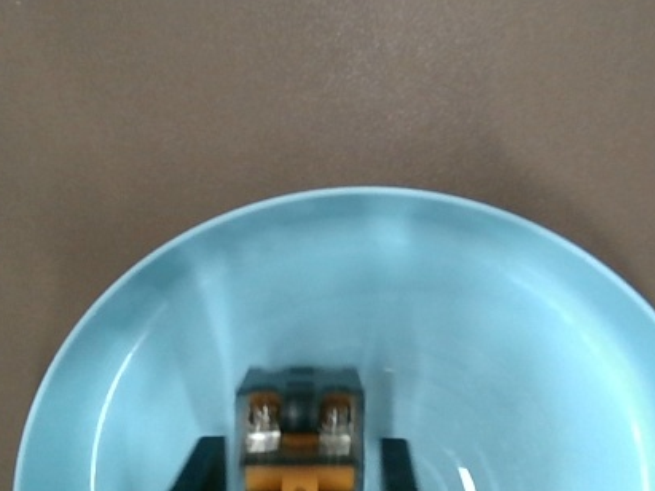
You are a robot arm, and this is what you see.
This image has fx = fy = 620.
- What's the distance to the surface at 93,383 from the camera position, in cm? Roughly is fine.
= 16
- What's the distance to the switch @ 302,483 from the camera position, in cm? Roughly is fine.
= 13
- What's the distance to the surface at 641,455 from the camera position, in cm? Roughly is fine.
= 16
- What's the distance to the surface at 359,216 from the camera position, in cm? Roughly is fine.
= 15
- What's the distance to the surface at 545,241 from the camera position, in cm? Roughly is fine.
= 15
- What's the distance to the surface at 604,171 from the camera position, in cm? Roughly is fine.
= 16
